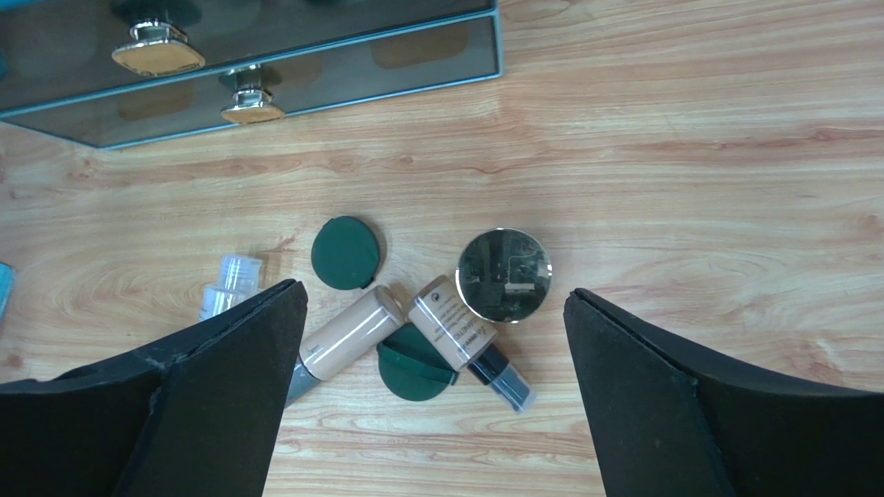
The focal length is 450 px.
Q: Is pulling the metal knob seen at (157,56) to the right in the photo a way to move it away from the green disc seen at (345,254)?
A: no
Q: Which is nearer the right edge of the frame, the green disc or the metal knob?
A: the green disc
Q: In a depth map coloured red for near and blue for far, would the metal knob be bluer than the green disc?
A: no
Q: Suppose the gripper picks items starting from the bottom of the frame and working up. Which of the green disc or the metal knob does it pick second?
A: the metal knob
